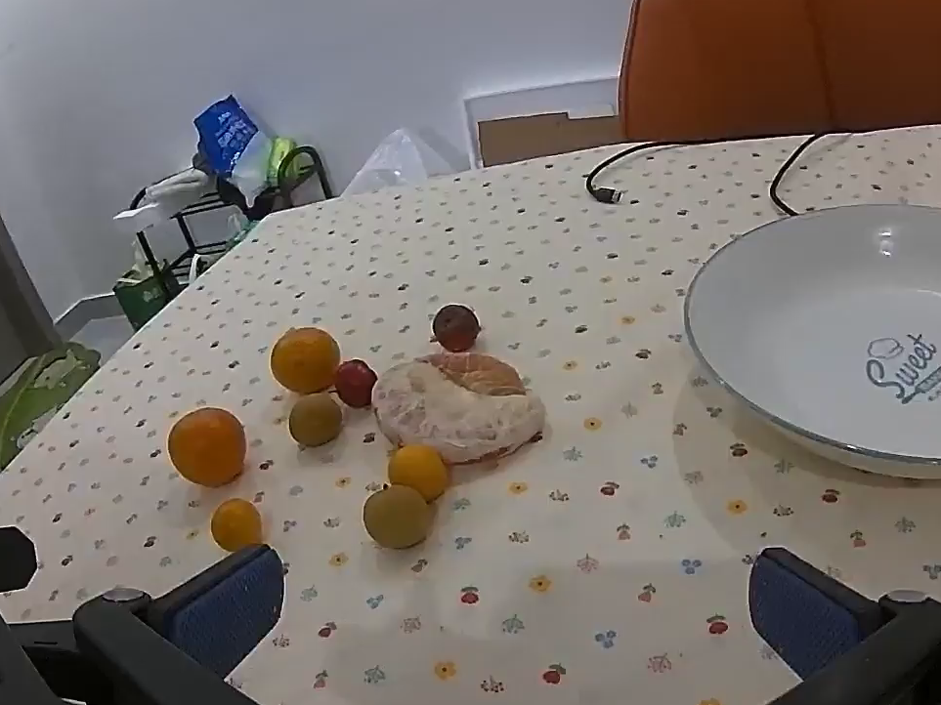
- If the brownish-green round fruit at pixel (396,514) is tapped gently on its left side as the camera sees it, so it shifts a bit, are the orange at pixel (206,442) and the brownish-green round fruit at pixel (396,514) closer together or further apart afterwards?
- Further apart
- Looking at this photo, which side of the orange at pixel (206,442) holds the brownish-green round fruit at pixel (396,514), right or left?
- Right
